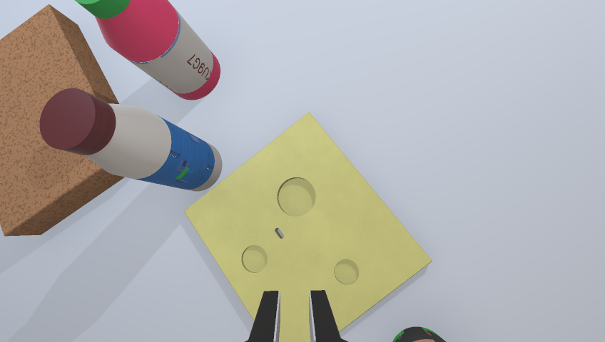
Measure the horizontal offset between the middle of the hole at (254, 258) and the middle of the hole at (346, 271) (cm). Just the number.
7.0
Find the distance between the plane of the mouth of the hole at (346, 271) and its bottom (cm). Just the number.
0.3
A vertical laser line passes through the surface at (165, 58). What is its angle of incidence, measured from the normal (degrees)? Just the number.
90
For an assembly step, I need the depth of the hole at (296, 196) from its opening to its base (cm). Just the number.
0.5
